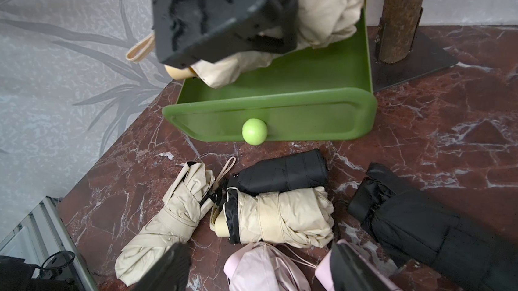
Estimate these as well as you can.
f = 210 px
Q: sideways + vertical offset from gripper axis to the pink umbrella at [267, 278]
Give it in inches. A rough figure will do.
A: right: 0 inches; down: 6 inches
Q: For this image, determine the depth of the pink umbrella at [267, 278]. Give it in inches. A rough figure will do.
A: roughly 9 inches
